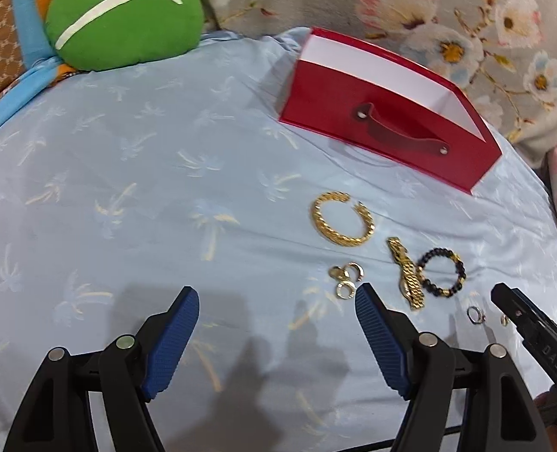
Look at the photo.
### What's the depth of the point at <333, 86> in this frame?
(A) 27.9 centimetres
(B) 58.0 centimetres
A

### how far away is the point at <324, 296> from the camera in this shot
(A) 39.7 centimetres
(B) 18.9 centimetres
B

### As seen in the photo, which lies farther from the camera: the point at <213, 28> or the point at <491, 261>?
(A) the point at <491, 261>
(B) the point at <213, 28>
B

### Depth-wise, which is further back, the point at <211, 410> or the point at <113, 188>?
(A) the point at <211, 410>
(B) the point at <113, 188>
B

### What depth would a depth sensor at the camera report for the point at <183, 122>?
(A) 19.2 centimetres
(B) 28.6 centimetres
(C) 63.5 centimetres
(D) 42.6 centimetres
B

